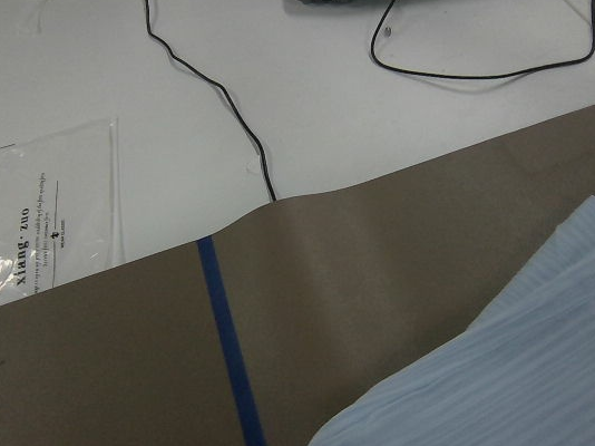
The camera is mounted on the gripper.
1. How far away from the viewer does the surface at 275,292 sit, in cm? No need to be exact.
30 cm
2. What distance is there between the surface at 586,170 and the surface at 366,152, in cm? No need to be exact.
20 cm
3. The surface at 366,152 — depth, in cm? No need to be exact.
48 cm
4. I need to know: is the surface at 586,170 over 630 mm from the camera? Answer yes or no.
No
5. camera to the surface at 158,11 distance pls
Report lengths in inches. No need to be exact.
26 in
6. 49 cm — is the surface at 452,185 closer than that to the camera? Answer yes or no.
Yes
